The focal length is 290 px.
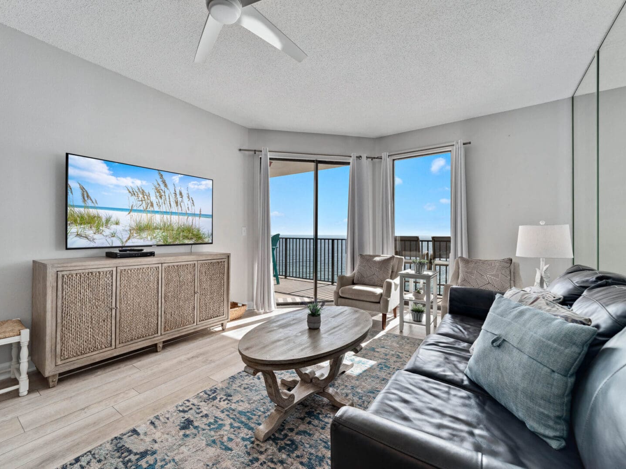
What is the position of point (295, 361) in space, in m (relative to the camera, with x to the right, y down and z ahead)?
(-0.09, 0.68, 1.56)

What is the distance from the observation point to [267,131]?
4512 mm

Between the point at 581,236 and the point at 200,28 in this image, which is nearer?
the point at 200,28

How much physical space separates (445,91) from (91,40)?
338cm

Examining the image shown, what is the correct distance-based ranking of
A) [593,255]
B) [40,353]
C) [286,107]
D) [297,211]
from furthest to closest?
[297,211] > [286,107] > [593,255] > [40,353]

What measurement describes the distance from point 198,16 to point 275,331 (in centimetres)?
231

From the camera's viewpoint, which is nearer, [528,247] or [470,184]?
[528,247]

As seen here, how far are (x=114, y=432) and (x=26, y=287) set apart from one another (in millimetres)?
1545

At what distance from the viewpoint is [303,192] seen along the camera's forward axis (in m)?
4.90

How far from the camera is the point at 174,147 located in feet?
11.3

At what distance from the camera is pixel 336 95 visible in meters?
3.35

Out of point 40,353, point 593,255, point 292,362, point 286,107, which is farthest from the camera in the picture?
point 286,107

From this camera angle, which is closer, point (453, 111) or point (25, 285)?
point (25, 285)

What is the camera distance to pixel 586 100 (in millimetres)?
2877

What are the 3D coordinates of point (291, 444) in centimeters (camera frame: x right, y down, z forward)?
(-12, 113, 157)

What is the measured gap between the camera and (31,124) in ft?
7.78

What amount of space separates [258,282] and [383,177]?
2.53m

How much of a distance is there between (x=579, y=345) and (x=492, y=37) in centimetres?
242

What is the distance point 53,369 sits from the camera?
2.14 meters

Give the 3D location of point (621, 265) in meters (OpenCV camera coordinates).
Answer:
(2.17, 0.22, 2.09)

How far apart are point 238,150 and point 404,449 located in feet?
13.8

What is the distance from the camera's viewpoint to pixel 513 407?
1107mm

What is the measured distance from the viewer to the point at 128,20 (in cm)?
216
